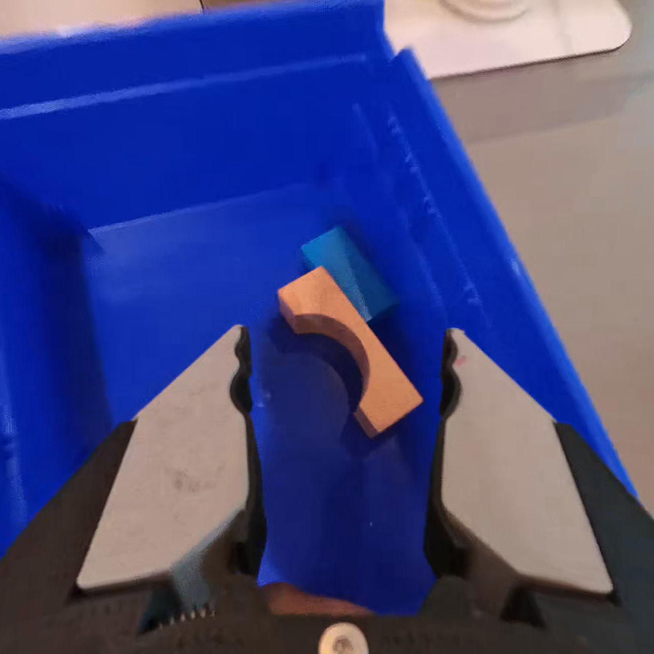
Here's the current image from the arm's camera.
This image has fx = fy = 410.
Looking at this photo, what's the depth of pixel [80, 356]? That's 9.1 in.
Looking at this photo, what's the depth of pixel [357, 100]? That's 9.4 in.
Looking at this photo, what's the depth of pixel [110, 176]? That's 9.3 in.
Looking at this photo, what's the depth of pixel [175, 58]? That's 7.8 in.
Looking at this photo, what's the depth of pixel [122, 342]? That's 9.3 in.
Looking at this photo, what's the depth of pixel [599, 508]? That's 2.6 in.
